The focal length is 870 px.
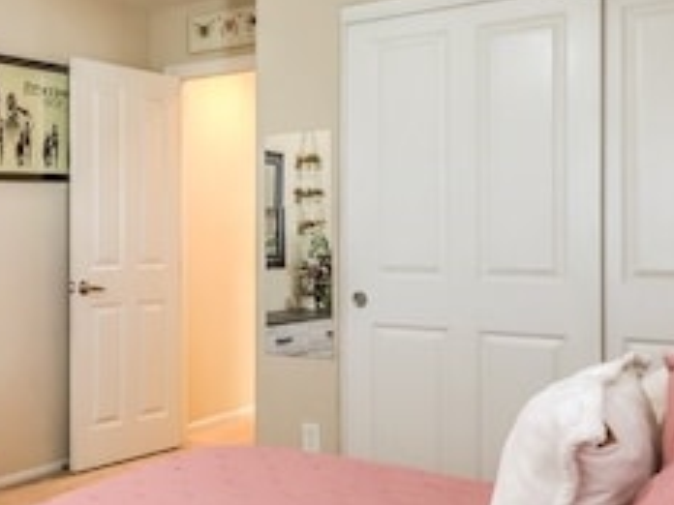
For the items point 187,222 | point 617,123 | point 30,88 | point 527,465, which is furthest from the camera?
point 187,222

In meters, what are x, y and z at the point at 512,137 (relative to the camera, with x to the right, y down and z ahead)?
(0.61, -0.43, 3.42)

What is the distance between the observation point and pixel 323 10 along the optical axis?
12.1ft

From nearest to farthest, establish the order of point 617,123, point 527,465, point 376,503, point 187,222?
point 527,465, point 376,503, point 617,123, point 187,222

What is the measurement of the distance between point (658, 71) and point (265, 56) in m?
1.50

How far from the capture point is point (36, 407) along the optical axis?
13.3 feet

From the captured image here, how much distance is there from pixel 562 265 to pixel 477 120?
0.62 meters

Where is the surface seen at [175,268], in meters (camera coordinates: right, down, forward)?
(-0.89, 0.09, 4.65)

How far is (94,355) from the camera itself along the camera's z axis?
13.6ft

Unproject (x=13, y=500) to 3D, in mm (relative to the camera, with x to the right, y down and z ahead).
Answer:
(-1444, 1115, 3691)

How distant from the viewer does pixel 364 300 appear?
365 centimetres

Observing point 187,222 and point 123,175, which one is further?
point 187,222

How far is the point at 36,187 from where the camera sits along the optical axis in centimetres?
406

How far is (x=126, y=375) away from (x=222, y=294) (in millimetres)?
1342

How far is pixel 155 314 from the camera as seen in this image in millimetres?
4536

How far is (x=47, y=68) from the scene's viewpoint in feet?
13.3

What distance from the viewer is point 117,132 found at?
14.0 ft

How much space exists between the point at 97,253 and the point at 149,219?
415mm

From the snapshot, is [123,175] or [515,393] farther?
[123,175]

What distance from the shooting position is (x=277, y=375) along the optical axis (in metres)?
3.79

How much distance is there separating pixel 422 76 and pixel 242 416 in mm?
2969

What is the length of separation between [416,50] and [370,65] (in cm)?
19

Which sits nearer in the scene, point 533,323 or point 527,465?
point 527,465
